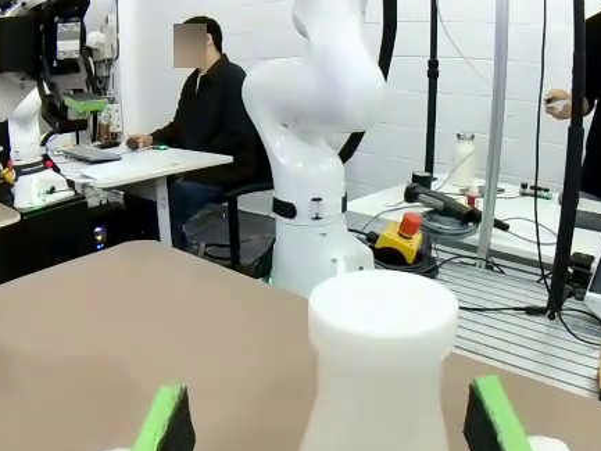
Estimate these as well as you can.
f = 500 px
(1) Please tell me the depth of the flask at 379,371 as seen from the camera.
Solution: 0.150m.
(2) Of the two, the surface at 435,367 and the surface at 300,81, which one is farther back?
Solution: The surface at 300,81.
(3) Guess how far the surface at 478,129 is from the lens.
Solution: 2.510m.
